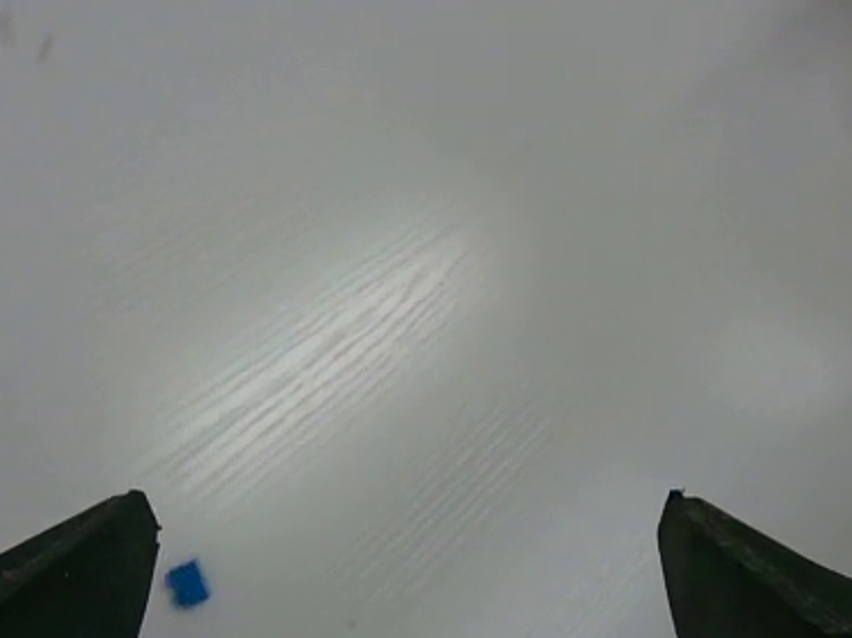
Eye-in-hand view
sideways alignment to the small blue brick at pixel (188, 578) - left: 8.7 cm
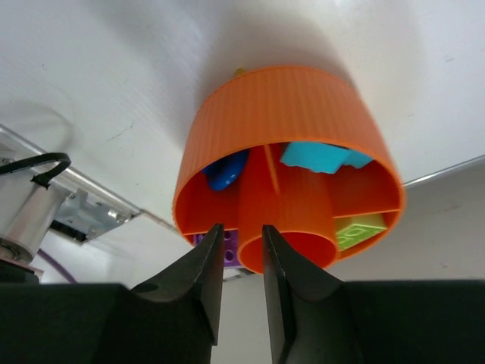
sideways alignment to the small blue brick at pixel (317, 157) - right: 4.0 cm
